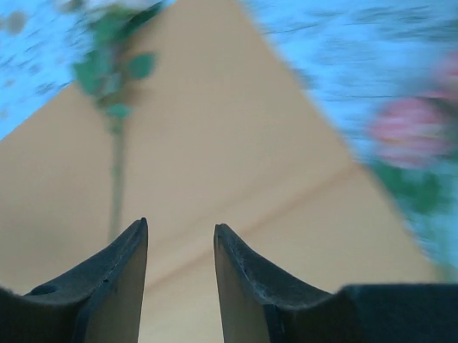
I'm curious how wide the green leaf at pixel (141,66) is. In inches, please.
approximately 1.4 inches
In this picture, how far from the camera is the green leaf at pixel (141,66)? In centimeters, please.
approximately 41.7 centimeters
